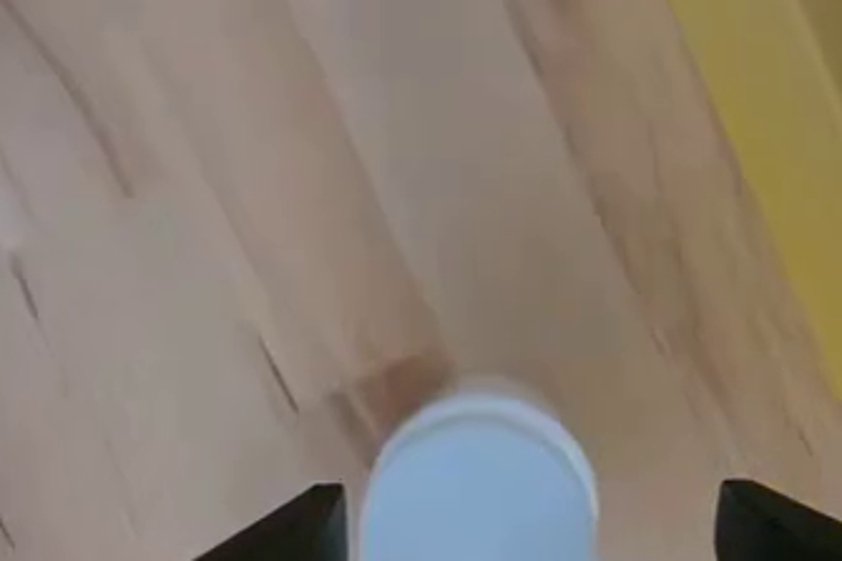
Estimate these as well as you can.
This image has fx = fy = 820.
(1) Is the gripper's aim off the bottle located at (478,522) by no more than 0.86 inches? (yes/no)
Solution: Yes
